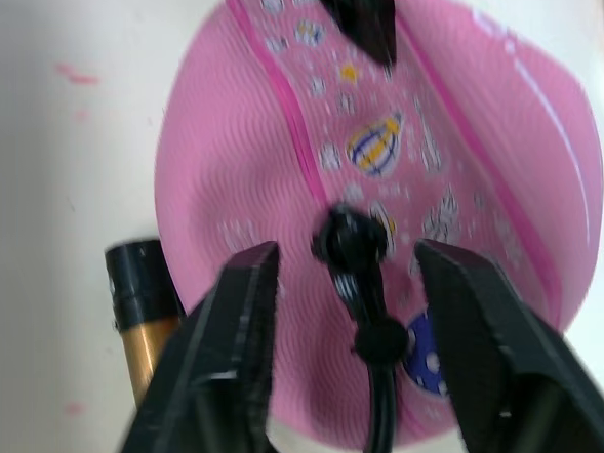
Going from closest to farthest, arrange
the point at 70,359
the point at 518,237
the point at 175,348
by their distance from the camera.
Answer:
the point at 175,348
the point at 518,237
the point at 70,359

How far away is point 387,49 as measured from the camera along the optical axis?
13.4cm

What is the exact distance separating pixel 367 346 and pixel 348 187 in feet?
0.18

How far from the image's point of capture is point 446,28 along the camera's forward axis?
116mm

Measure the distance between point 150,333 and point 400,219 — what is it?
0.12 metres

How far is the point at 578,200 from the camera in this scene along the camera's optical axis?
4.16 inches

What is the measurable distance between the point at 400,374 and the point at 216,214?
2.99 inches

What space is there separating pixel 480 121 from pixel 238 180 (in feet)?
0.25

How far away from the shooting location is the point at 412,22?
0.12m

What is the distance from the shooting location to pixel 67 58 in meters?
0.23

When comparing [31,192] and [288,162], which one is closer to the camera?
[288,162]

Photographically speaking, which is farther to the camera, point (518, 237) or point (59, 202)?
point (59, 202)

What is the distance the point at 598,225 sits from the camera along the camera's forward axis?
0.11m

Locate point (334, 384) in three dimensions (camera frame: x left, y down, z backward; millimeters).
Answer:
(-11, 50, -127)

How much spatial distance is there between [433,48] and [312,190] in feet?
0.19

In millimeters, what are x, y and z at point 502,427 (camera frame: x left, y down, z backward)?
(-32, 32, -63)

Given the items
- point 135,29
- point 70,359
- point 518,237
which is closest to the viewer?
point 518,237

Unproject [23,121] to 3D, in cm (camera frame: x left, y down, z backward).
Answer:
(14.5, -5.5, -20.9)

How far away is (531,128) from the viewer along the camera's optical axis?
0.11 metres

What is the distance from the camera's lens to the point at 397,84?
13.6 centimetres

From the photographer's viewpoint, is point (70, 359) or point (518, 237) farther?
point (70, 359)

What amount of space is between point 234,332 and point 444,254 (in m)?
0.05

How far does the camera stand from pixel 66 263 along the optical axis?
0.20 metres
